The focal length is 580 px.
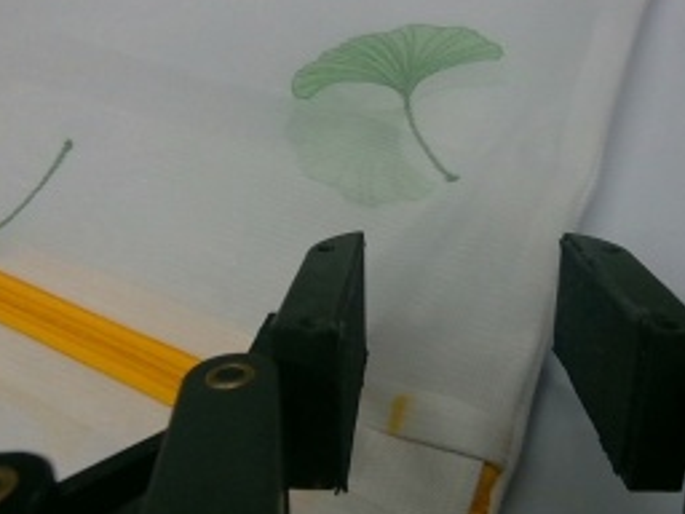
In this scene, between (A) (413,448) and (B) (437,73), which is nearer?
(A) (413,448)

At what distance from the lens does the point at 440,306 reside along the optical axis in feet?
0.349

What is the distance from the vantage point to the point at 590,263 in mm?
83

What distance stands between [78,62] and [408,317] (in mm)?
137

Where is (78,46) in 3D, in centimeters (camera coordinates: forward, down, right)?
(18.7, -6.5, -8.0)

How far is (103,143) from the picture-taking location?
164mm

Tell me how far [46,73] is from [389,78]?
0.341 feet

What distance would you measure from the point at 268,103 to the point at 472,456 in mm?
106

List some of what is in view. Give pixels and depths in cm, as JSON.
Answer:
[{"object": "zipper", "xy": [12, 306], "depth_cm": 14.2}]

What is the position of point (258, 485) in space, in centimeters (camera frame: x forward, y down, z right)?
(5.4, 2.1, -0.7)

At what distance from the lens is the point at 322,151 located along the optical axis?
14.9cm

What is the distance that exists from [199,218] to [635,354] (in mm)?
107

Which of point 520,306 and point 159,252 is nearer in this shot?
point 520,306

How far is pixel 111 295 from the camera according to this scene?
0.139 metres

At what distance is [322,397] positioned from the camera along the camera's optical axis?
73 mm

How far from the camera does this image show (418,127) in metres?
0.147

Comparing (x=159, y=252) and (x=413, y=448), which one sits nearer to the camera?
(x=413, y=448)

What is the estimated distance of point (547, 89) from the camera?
14.6cm
